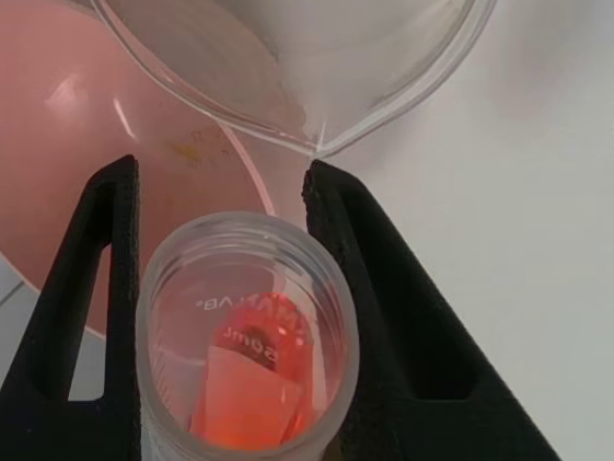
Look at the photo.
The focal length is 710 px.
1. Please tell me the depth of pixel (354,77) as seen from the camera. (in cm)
25.4 cm.
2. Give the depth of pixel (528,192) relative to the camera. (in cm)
25.6 cm.
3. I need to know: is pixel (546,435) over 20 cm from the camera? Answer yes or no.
Yes.
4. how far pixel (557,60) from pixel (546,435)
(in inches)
6.9 in.
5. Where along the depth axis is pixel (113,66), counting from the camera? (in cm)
26.5 cm.
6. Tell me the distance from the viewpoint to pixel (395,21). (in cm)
23.3 cm.
